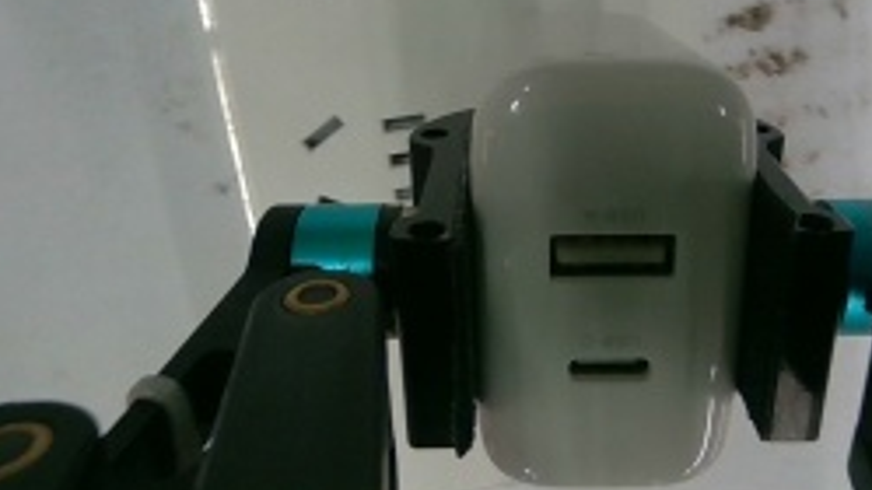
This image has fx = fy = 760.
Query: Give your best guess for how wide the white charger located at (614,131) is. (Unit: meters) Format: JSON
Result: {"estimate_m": 0.031}
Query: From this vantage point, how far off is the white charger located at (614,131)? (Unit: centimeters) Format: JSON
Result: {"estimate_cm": 8.5}
